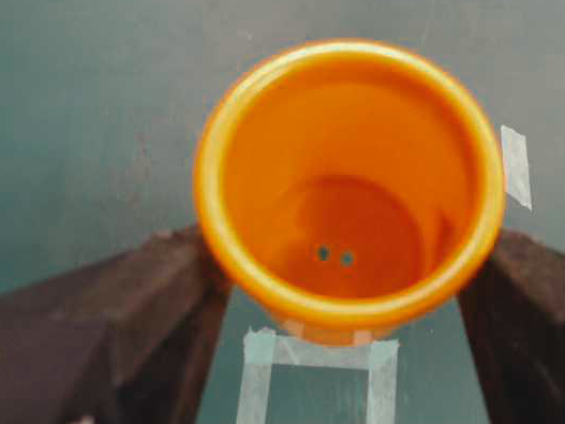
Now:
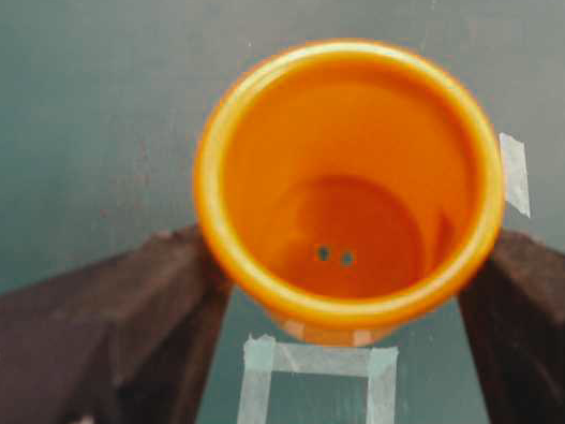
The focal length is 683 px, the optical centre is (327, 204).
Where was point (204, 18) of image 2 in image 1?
[203, 11]
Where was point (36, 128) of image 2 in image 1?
[36, 121]
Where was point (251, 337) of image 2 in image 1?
[251, 330]
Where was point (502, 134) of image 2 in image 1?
[503, 127]
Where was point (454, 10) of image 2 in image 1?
[454, 3]
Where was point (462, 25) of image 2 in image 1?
[462, 18]
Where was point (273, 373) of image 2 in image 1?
[273, 365]
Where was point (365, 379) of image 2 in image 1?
[365, 371]
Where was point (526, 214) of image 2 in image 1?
[528, 206]
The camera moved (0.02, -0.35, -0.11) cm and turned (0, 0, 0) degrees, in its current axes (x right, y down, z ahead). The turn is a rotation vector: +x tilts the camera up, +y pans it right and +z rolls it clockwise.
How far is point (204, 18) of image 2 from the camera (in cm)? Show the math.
Same point in image 1: (203, 11)
Lens distortion: small
Without the rotation = (203, 11) rotated by (0, 0, 0) degrees = (203, 11)
Disparity in y = 11 - 18 = -7 px, too small to triangulate
Depth by eye: about 35.6 cm
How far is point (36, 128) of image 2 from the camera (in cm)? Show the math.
Same point in image 1: (36, 121)
Lens distortion: small
Without the rotation = (36, 121) rotated by (0, 0, 0) degrees = (36, 121)
Disparity in y = 121 - 128 = -7 px, too small to triangulate
Depth by eye: about 33.1 cm
